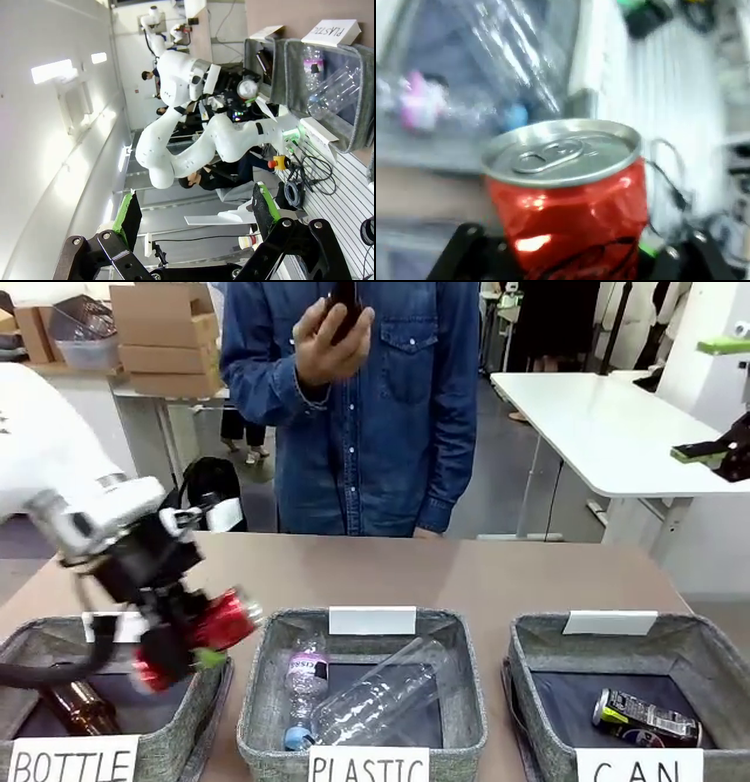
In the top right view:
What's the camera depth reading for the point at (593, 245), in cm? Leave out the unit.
8.9
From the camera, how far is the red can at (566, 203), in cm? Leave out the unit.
8.5
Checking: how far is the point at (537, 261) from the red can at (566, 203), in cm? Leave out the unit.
2.7
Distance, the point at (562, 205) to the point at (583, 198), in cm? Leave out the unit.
0.7
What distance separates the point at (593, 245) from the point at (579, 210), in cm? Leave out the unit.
1.5
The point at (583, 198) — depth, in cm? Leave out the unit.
8.5
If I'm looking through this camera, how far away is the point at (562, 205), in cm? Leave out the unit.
8.5
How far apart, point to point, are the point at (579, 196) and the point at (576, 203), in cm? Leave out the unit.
0.3
